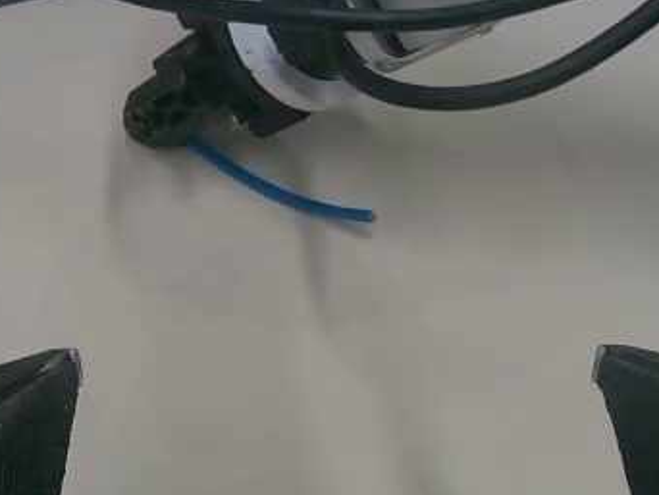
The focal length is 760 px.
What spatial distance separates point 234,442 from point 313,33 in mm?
130

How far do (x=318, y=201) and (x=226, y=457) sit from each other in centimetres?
11.9

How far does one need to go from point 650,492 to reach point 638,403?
0.01m

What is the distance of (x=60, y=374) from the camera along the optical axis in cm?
9.2

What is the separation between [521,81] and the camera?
0.649ft

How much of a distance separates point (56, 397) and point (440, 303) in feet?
0.62

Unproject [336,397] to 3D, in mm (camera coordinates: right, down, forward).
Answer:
(2, 48, 243)

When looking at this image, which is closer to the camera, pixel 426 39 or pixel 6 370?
pixel 6 370

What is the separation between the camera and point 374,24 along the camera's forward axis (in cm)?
20.6

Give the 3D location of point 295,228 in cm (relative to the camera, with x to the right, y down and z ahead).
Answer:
(-1.4, -0.7, 30.4)

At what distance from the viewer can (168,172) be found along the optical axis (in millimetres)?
343

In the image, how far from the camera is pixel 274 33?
0.25 m

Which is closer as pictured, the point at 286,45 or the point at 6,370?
the point at 6,370

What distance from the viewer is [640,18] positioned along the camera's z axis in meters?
0.19

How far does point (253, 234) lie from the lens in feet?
1.00

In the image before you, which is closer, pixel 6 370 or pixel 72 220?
pixel 6 370

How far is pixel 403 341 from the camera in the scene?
0.26 meters

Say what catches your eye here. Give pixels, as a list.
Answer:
- cable (284, 195)
